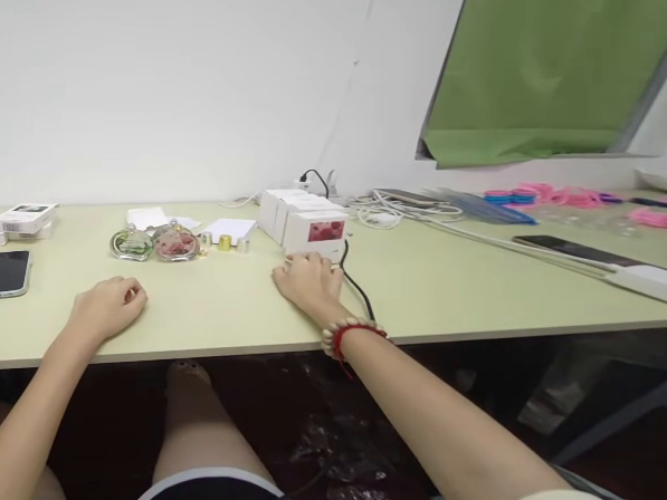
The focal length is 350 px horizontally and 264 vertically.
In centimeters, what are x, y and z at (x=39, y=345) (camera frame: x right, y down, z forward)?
(-28.6, 15.3, 31.8)

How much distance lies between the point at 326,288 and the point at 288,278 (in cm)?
4.7

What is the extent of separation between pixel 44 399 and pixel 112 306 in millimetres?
123

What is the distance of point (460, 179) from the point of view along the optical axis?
3.935ft

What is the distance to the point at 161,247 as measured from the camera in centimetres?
52.4

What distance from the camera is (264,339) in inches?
17.11

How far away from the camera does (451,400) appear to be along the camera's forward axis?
0.339 meters

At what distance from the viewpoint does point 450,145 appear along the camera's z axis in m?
1.206

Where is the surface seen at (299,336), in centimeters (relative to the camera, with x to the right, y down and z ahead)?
(-3.8, 12.8, 46.0)

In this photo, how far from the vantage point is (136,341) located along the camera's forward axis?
1.187 feet

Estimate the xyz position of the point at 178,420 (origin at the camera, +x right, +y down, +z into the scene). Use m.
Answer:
(-0.216, 0.344, 0.562)

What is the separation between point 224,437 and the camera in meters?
0.549

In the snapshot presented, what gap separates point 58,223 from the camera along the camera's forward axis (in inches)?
22.95

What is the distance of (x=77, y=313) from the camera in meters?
0.334

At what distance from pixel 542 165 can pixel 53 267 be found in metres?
1.353
